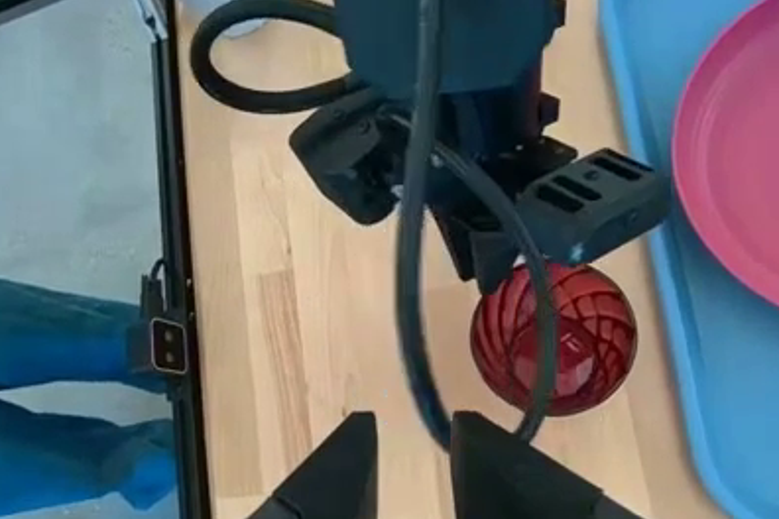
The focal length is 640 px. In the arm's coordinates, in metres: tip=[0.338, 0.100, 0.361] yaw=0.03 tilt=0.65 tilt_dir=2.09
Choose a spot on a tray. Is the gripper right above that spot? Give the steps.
Tray: at (770, 415)
Going straight down, the gripper lands at: (542, 465)
Offset right in the picture ≈ 0.143 m
Offset up in the picture ≈ 0.032 m
Picture right, in the arm's axes = (cos(yaw), sin(yaw)) = (cos(0.03), sin(0.03)) = (1.000, 0.030)
Picture up, in the arm's axes = (-sin(yaw), cos(yaw)) = (-0.030, 1.000)
Move = offset right × picture right + offset up × picture up = 0.143 × (1.000, 0.030) + 0.032 × (-0.030, 1.000) = (0.142, 0.036) m
Target = tip + move = (0.338, 0.100) + (0.142, 0.036) = (0.480, 0.136) m
Length of the move = √(0.142² + 0.036²) = 0.146 m
Lined up (within 0.02 m)? 0.146 ≥ 0.02, so no
